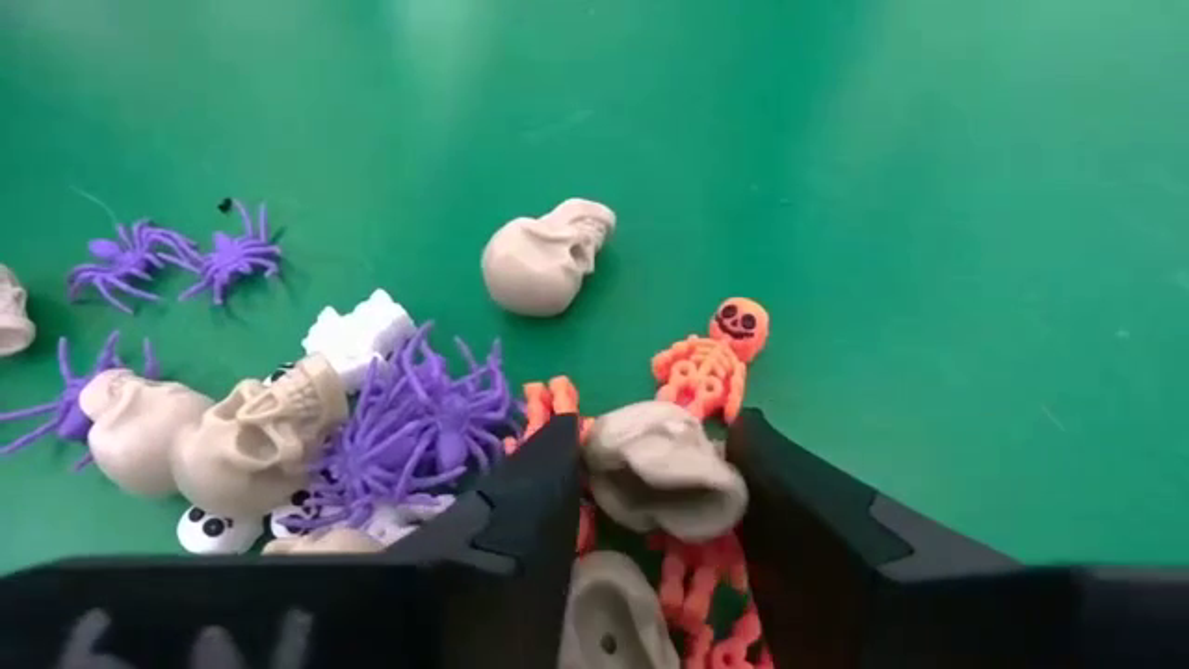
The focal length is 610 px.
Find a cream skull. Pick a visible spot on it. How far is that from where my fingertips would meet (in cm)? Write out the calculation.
Where the fingertips would meet: pixel (656, 437), depth ≈ 10.9 cm
Cream skull: pixel (662, 471), depth ≈ 9.5 cm
Forward = object depth - fingertip depth = 9.5 - 10.9 = -1.4 cm
Right of the fingertips ≈ 0.0 cm
Down from the fingertips ≈ 0.3 cm
Straight-line distance = √(forward² + right² + down²) = √((-1.4)² + 0.0² + 0.3²) = 1.4 cm
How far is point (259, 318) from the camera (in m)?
0.15
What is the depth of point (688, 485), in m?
0.10
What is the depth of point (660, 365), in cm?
13.0
